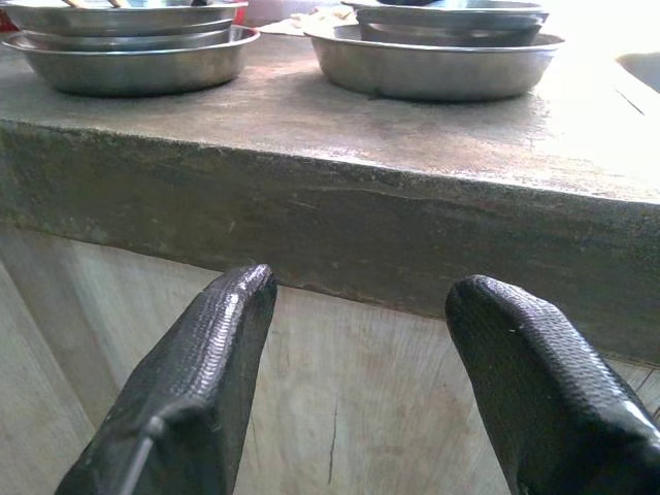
Say whether the surface at (261, 121) is located less than 12 cm from the camera that shot this. Reply YES or NO. Answer: NO
Depth to the surface at (600, 212), please. (in centimetres) Use a full sentence. Answer: The z-distance from the camera to the surface at (600, 212) is 15.8 cm.
Measure how far the surface at (193, 241) and the surface at (549, 324) are from each other. (in centimetres) Use a full sentence. Answer: As the crow flies, the surface at (193, 241) to the surface at (549, 324) is 19.9 cm.
Which has the larger distance to the camera, the surface at (636, 306) or the surface at (605, 371)? Use a full sentence. Answer: When the surface at (636, 306) and the surface at (605, 371) are compared by camera distance, the farther is the surface at (636, 306).
